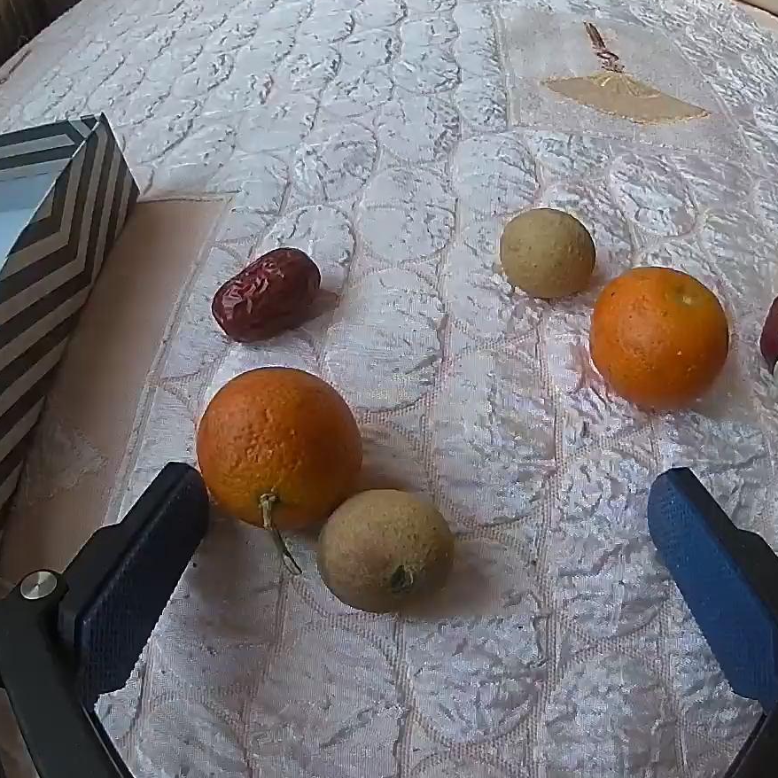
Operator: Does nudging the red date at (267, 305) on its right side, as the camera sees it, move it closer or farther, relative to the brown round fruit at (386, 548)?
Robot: farther
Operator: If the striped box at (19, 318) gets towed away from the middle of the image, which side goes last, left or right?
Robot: right
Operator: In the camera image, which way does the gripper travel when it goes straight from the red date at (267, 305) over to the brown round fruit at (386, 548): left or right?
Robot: right
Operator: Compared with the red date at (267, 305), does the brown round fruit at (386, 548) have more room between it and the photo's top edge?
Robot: yes
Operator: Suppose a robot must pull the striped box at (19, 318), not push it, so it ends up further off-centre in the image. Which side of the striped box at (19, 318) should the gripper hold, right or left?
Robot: left
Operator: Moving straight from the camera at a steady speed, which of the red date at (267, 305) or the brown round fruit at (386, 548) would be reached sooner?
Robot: the brown round fruit
